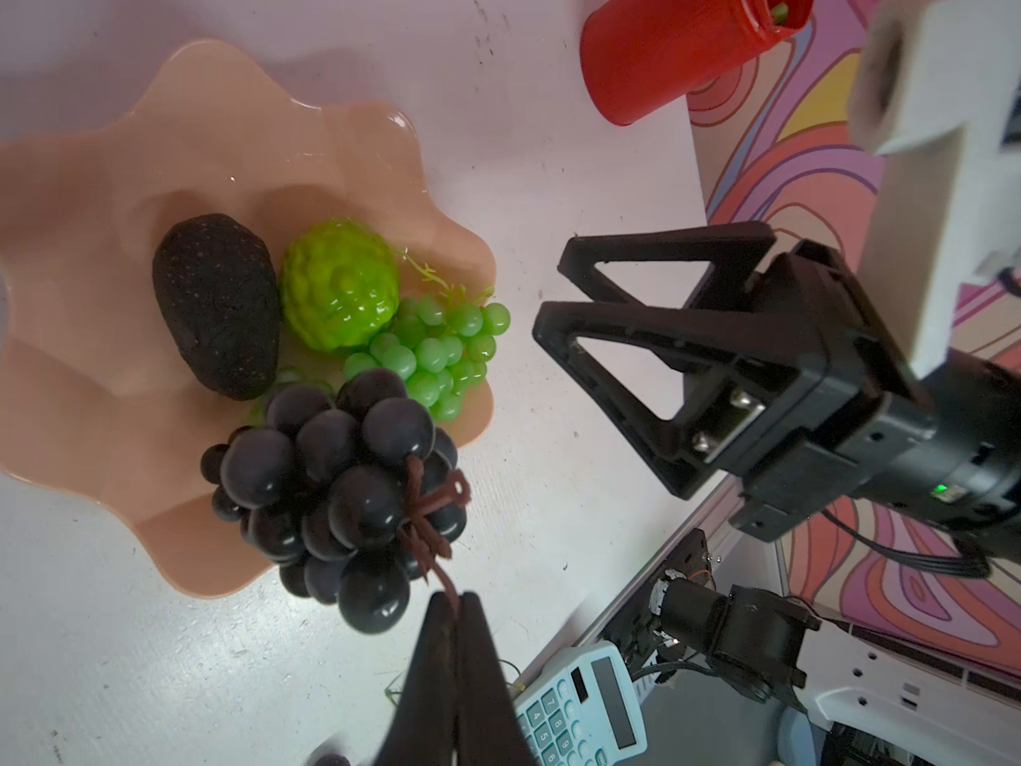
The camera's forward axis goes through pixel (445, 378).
Estimate the offset from the camera to the bumpy lime-green ball in millimeters, expressed along x right, y down, z forward. (-56, -44, 219)
Please state where the dark rough avocado is relative to the camera as three numbers (x, y, z) in millimeters, using axes x right, y down, z forward. (-109, -32, 203)
